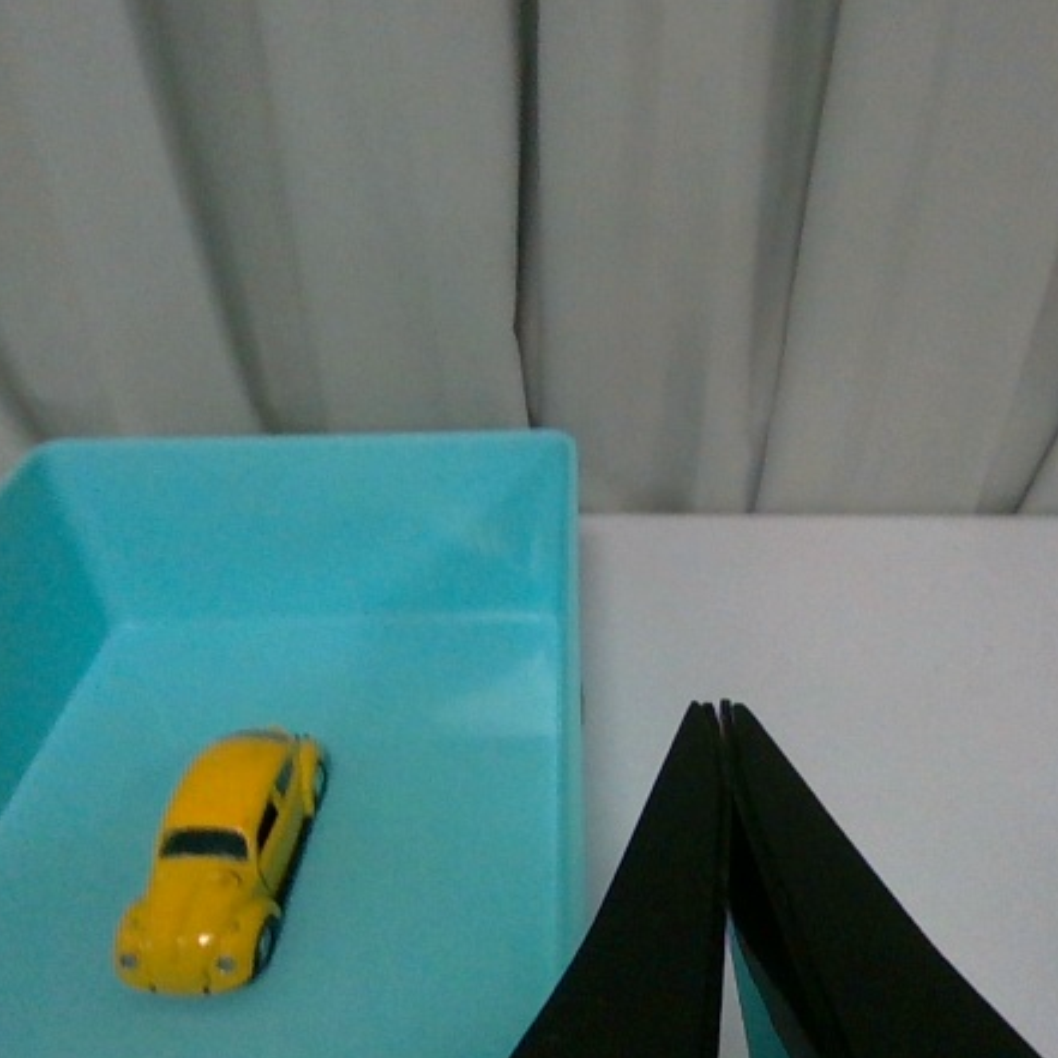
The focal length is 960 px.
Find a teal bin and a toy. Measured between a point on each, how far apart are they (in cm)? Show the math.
Teal bin: pixel (147, 600), depth ~ 46.9 cm
Toy: pixel (200, 936), depth ~ 30.4 cm
Gap in the image plane ~ 13.3 cm
Depth gap = 46.9 - 30.4 = 16.5 cm
Total distance = sqrt(gap in the image plane**2 + depth gap**2) = sqrt(13.3**2 + 16.5**2) = 21.2 cm
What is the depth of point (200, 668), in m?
0.452
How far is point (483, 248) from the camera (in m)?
0.438
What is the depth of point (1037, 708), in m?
0.439
